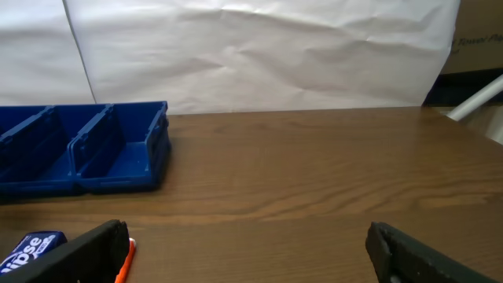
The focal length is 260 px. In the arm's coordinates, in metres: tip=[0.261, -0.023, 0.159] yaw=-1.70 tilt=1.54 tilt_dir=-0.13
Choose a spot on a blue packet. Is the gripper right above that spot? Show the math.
Blue packet: at (32, 248)
Spot straight below the gripper: below the image
Gap right in the image ≈ -0.221 m
Gap up in the image ≈ 0.093 m
Image right, in the arm's axes = (cos(yaw), sin(yaw)) = (cos(-1.70), sin(-1.70)) = (-0.129, -0.992)
Image up, in the arm's axes = (-sin(yaw), cos(yaw)) = (0.992, -0.129)
Move = gap right * image right + gap up * image up = -0.221 * (-0.129, -0.992) + 0.093 * (0.992, -0.129) = (0.121, 0.207) m
Target = tip + move = (0.261, -0.023) + (0.121, 0.207) = (0.382, 0.184) m
Distance to move = sqrt(0.121^2 + 0.207^2) = 0.240 m
Lined up (within 0.02 m)? 0.240 >= 0.02, so no
